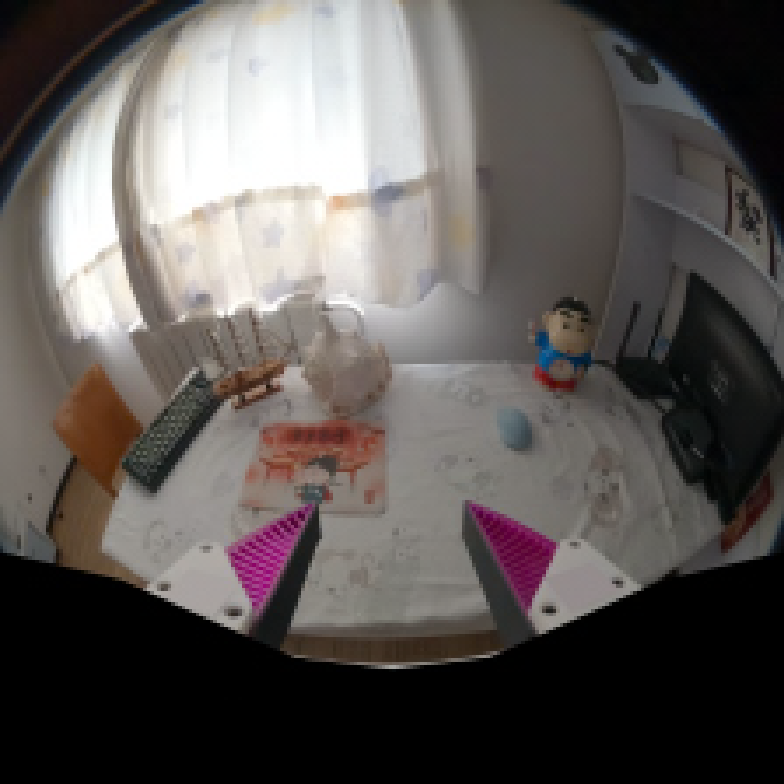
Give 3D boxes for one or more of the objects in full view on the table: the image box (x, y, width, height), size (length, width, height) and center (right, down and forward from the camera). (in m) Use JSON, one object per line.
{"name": "blue egg-shaped object", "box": [497, 410, 35, 42], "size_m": [0.090, 0.058, 0.029], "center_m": [0.240, 0.071, 0.568]}

